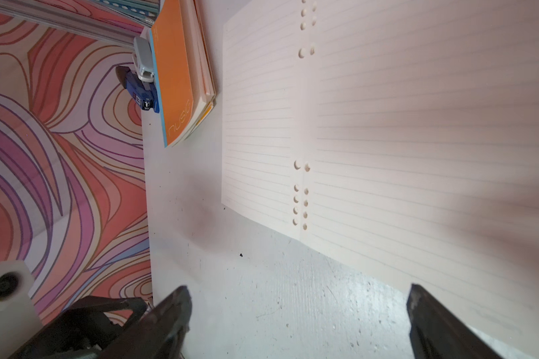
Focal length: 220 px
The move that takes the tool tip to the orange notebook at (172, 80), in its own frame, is 0.206 m to the left, 0.050 m up and 0.309 m forward.
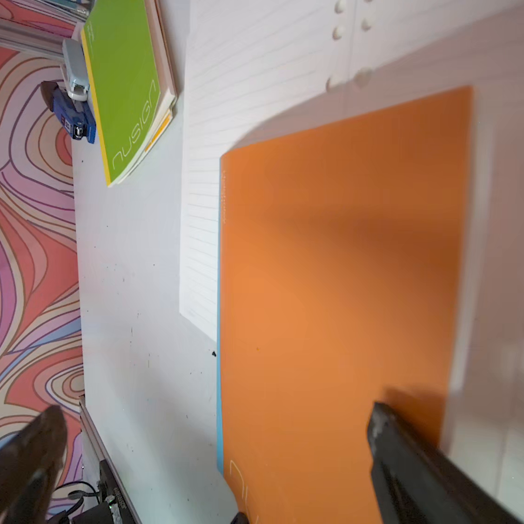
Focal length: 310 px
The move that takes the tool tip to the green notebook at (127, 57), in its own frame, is 0.098 m to the left, 0.105 m up and 0.299 m forward.
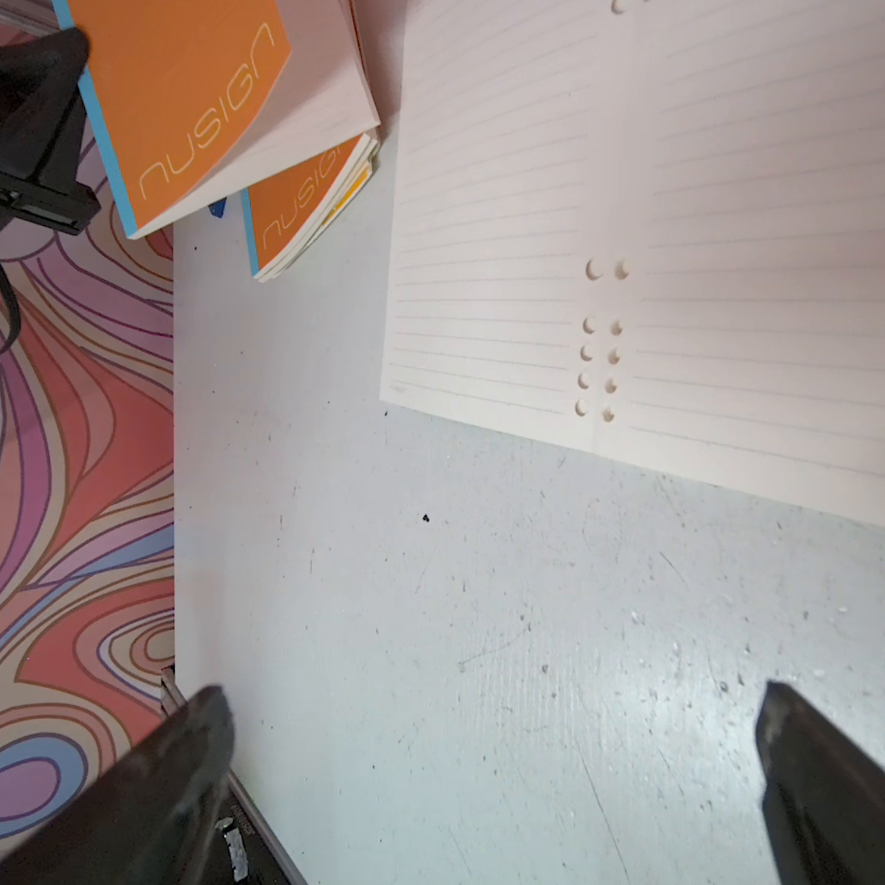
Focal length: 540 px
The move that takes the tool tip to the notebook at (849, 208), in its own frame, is 0.090 m to the right, 0.068 m up and 0.087 m forward.
